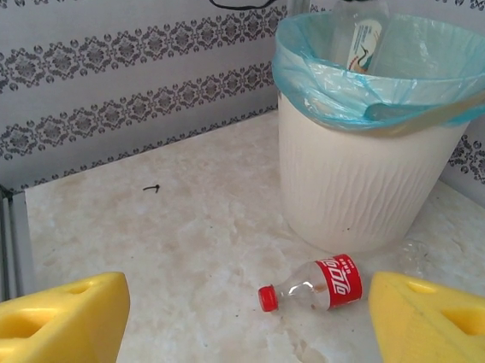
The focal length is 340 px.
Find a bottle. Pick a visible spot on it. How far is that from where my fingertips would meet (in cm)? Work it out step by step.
Where the fingertips would meet: at (250, 288), depth ≈ 9.3 cm
Bottle: at (332, 282), depth ≈ 41.8 cm
Forward = object depth - fingertip depth = 41.8 - 9.3 = 32.5 cm
Right of the fingertips ≈ 10.4 cm
Down from the fingertips ≈ 11.5 cm
Distance = √(forward² + right² + down²) = √(32.5² + 10.4² + 11.5²) = 36.0 cm
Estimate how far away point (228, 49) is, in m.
0.79
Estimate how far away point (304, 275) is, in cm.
43.2
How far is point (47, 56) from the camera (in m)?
0.60
